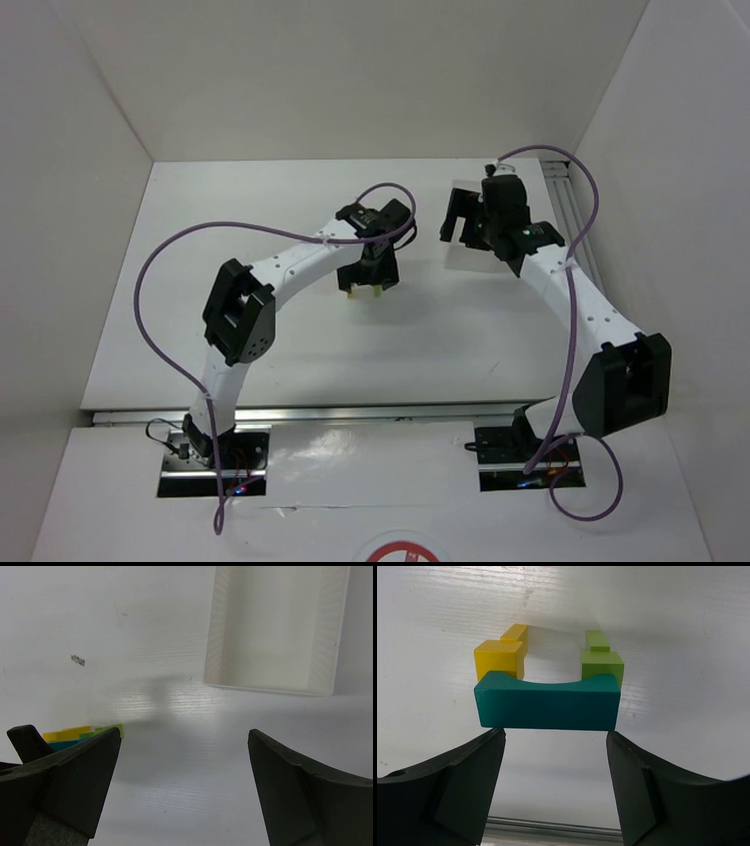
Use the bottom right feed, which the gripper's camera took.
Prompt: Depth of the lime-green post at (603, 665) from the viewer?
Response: Somewhere near 0.132 m.

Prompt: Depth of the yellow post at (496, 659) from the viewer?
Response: Somewhere near 0.134 m.

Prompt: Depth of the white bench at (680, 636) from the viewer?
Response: Somewhere near 0.195 m.

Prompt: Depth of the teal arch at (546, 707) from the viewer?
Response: Somewhere near 0.119 m.

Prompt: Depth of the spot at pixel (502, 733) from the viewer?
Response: Somewhere near 0.146 m.

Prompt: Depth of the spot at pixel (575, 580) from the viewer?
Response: Somewhere near 0.177 m.

